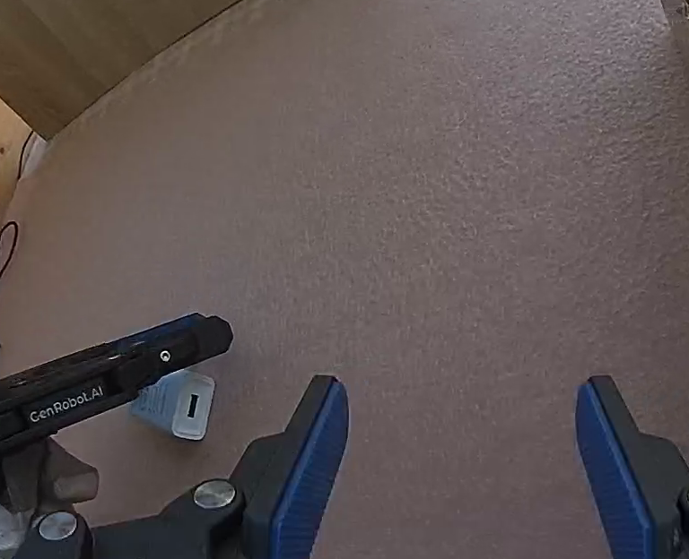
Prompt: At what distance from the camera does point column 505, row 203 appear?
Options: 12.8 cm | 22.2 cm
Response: 22.2 cm

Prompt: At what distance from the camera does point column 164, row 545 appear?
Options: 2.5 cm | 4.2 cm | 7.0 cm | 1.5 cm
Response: 7.0 cm

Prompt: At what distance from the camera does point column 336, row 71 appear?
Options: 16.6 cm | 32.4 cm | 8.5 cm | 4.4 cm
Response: 32.4 cm

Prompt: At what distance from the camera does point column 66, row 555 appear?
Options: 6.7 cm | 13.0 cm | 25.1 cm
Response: 6.7 cm

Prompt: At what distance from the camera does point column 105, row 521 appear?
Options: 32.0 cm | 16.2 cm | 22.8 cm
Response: 32.0 cm

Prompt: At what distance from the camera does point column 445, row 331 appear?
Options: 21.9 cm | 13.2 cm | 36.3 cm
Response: 21.9 cm

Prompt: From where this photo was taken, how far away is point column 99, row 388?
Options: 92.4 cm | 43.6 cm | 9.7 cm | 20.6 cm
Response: 20.6 cm

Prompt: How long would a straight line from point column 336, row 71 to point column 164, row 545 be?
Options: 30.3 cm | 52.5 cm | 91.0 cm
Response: 30.3 cm

